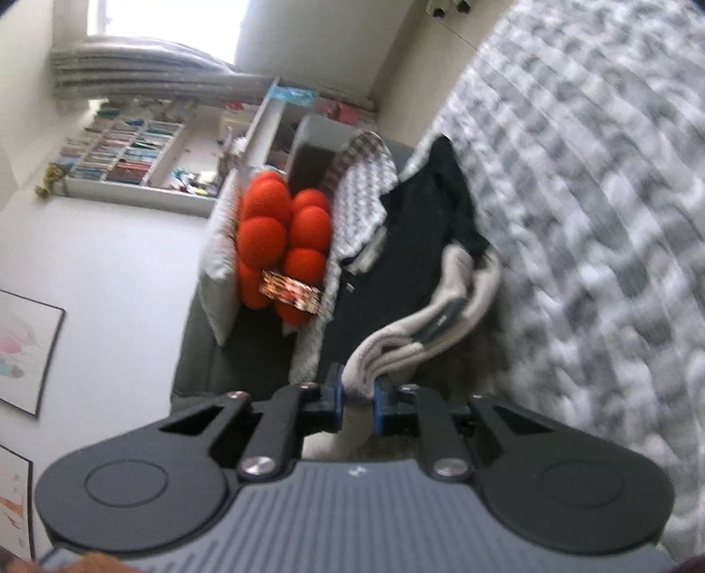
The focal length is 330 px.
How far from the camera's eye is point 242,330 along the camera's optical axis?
100.7cm

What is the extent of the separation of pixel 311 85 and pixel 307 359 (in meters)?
1.908

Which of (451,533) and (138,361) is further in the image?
(138,361)

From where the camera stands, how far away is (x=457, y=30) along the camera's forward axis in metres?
1.060

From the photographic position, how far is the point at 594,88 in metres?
0.125

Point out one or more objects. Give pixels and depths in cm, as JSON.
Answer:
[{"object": "black garment", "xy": [423, 207], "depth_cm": 28.7}, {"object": "bright orange ball-cluster cushion", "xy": [282, 229], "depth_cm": 76.3}, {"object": "grey-and-white woven-check blanket", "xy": [595, 199], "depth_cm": 13.1}, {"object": "beige garment", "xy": [423, 326], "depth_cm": 16.3}]

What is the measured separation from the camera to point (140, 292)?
1228mm

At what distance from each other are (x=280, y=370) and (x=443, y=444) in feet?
3.126

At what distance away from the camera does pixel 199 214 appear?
152.5 cm

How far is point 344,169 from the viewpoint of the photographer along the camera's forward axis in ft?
2.713

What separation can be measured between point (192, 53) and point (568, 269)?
236.4 cm

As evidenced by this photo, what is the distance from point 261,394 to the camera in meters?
0.934

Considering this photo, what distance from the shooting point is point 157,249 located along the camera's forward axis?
1.357 metres

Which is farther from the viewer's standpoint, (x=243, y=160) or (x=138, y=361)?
(x=243, y=160)

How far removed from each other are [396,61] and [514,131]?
210.7 cm

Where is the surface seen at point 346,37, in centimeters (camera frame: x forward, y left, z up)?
(165.4, 4.8, 165.7)

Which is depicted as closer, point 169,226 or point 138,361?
point 138,361

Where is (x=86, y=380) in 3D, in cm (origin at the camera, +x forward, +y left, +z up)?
(95.3, 108.4, -35.4)
